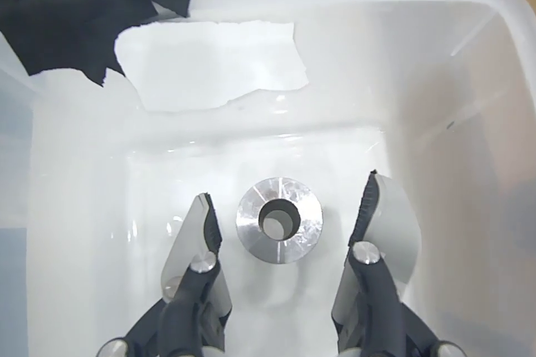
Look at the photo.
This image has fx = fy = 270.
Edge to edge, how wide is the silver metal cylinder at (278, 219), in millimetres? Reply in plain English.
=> The width of the silver metal cylinder at (278, 219) is 37 millimetres.
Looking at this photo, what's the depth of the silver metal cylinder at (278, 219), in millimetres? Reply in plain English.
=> The distance from the camera to the silver metal cylinder at (278, 219) is 122 millimetres.
